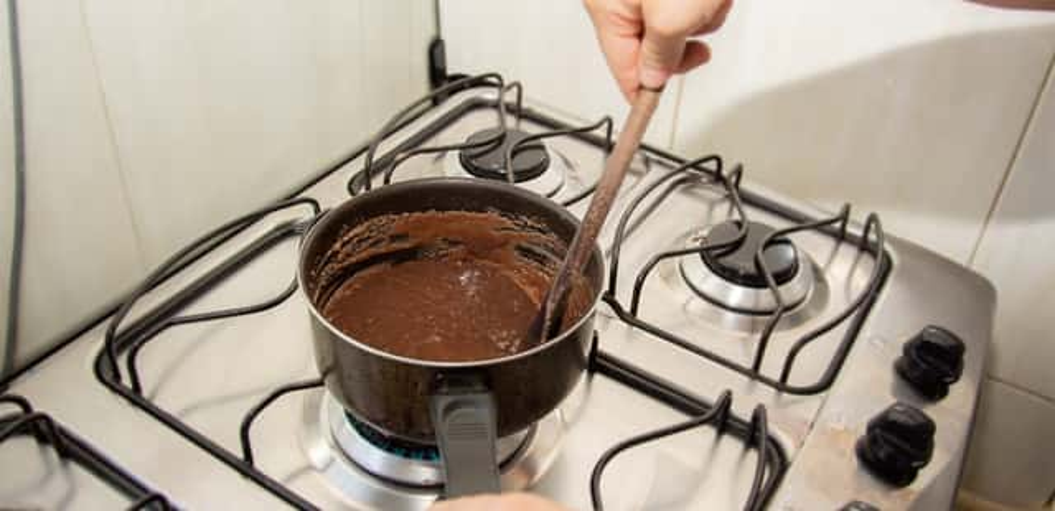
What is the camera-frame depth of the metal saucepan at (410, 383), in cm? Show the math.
Opposite edges: (308, 309), (596, 309)
Real size across the view ≈ 14.7 cm
Size in pixels = 596 - 308 = 288 px
Focal length ≈ 910 px
Distance from the camera = focal length × real size / size in pixels = 910 × 14.7 / 288 = 46.4 cm
